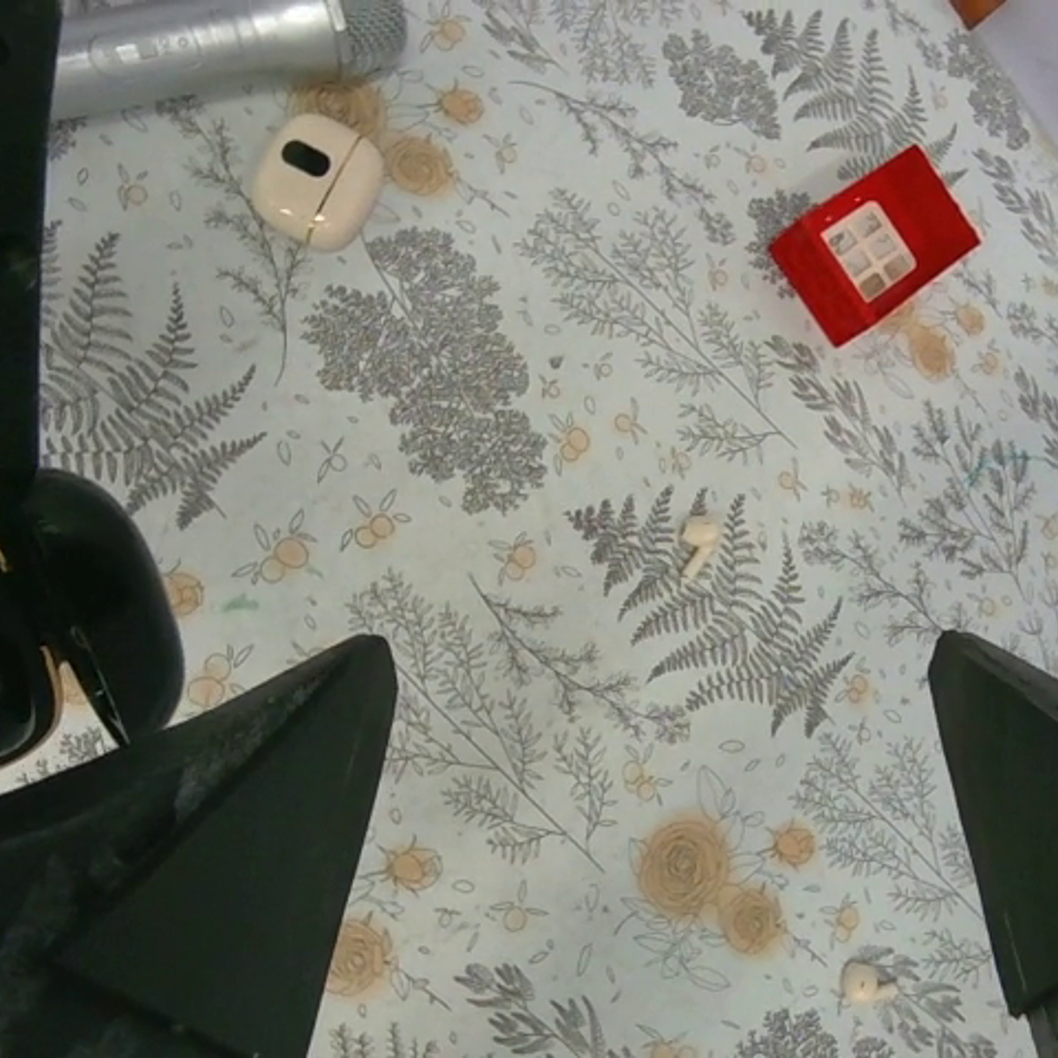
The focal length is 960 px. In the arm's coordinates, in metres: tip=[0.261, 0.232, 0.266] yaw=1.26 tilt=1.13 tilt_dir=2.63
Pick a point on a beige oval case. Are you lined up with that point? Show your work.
Beige oval case: at (322, 164)
Spot straight below the gripper: (419, 710)
Gap right in the picture: about -0.055 m
Gap up in the picture: about 0.217 m
Picture right, in the arm's axes = (cos(yaw), sin(yaw)) = (cos(1.26), sin(1.26)) = (0.306, 0.952)
Picture up, in the arm's axes = (-sin(yaw), cos(yaw)) = (-0.952, 0.306)
Move = gap right * picture right + gap up * picture up = -0.055 * (0.306, 0.952) + 0.217 * (-0.952, 0.306) = (-0.223, 0.014) m
New position = tip + move = (0.261, 0.232) + (-0.223, 0.014) = (0.038, 0.246) m
Length of the move = sqrt((-0.223)^2 + 0.014^2) = 0.223 m
Lined up (within 0.02 m)? 0.223 >= 0.02, so no
